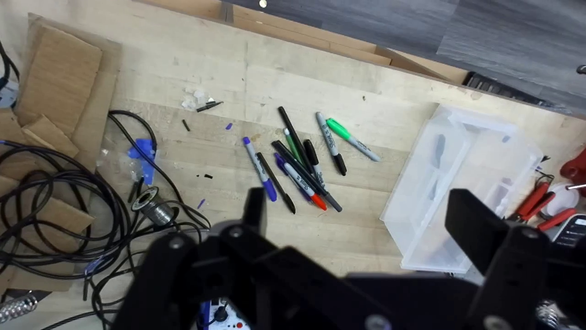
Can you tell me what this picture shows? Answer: A dark gripper is seen over a cluttered wooden work surface with scattered pens and markers, a clear plastic bin, tangled black cables and pieces of cardboard.
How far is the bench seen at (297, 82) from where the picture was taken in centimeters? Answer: 52.9 cm
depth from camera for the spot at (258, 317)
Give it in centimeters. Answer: 9.9 cm
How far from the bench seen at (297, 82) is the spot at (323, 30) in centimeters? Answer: 83.8 cm
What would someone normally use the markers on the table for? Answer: Writing or drawing
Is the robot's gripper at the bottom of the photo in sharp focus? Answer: No, it's blurry
